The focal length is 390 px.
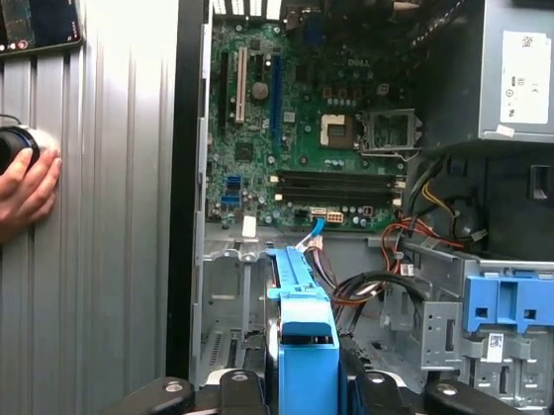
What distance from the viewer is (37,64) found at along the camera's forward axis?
47.7cm

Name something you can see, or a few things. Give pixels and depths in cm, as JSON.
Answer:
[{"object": "black knob", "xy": [1, 147], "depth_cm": 42.5}, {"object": "phone", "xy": [18, 21], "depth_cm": 46.0}]

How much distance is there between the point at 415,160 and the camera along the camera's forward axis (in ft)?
1.641

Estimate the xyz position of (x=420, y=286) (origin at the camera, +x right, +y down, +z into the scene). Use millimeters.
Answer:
(155, 84, 422)

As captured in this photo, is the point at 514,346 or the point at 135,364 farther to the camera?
the point at 135,364

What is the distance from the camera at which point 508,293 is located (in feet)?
1.119

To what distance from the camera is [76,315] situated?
0.483 metres

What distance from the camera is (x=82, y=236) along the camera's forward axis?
1.581 feet

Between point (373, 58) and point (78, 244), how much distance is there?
43.0 cm

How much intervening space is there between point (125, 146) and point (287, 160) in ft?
0.661

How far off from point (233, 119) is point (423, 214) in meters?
0.267

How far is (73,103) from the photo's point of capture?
0.475 metres

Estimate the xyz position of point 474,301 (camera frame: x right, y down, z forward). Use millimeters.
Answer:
(168, 80, 334)

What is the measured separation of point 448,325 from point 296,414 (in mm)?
256

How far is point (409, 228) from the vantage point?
44.7cm

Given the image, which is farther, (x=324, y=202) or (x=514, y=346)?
(x=324, y=202)

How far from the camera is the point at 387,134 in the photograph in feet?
1.584

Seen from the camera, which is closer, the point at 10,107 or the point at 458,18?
the point at 458,18
